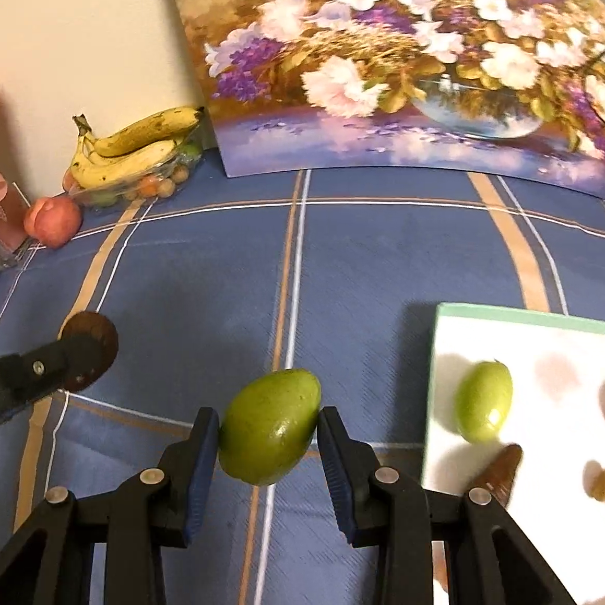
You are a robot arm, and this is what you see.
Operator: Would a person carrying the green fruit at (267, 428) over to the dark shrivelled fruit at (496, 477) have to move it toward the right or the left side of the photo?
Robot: Right
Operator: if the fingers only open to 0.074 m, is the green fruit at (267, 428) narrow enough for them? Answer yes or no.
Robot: Yes
